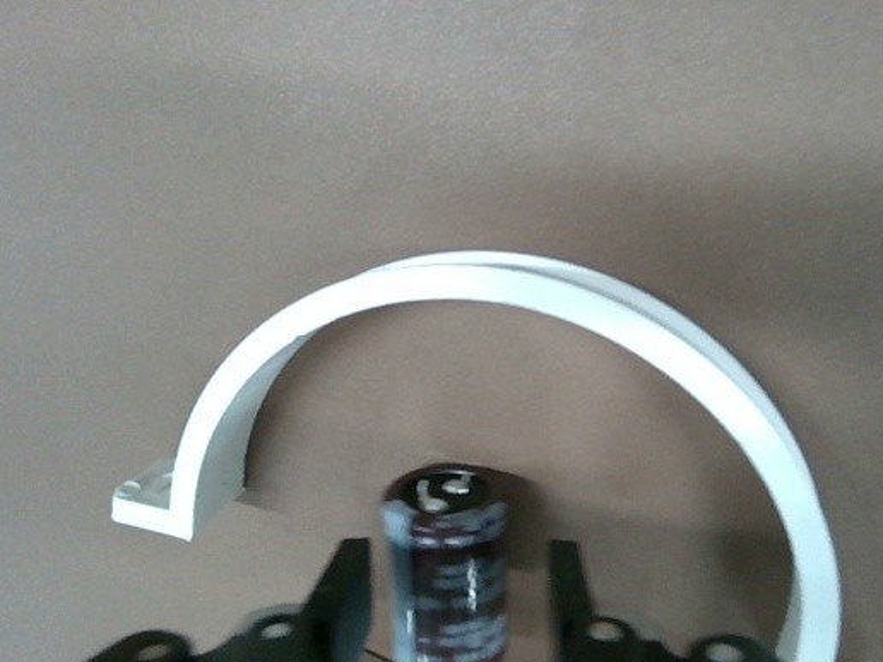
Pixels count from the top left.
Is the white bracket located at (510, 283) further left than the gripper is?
no
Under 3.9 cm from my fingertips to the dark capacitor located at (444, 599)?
yes
